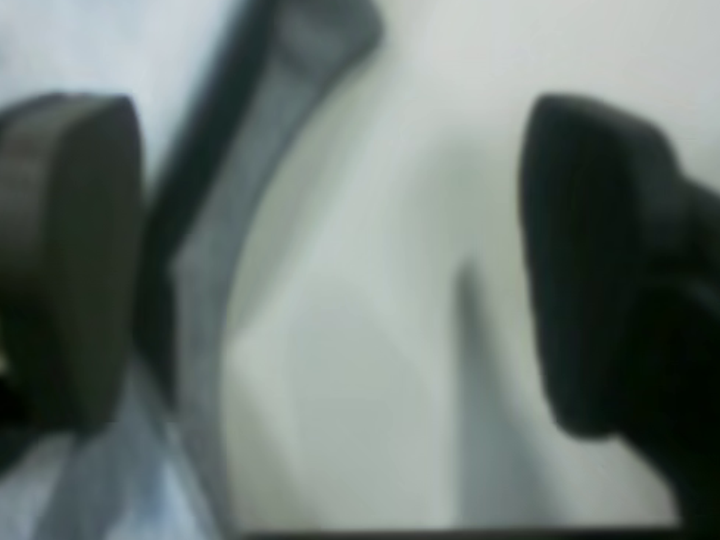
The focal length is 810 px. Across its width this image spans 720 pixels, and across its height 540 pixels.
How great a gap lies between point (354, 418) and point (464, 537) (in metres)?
0.032

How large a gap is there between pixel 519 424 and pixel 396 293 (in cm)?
3.5

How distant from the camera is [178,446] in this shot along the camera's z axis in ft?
0.501

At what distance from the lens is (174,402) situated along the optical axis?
0.156m

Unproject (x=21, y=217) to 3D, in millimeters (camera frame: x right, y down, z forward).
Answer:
(-33, -5, 77)

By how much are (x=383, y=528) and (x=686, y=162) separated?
0.093 metres

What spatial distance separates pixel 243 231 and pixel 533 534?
0.083 meters

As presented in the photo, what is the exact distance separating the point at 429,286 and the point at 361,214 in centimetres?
1.9

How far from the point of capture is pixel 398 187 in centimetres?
15.8

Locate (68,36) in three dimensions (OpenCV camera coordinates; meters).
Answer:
(-0.054, -0.043, 0.143)

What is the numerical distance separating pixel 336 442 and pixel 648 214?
10.2 cm

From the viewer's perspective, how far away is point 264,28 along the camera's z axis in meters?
0.143

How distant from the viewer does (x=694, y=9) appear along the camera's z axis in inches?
5.86

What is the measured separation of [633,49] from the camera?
0.151 metres

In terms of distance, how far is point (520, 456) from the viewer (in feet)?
0.536

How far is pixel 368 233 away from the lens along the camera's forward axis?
0.160 m

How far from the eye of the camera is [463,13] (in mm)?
153

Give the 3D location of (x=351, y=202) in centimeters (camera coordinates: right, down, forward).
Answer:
(-0.2, -1.4, 16.0)
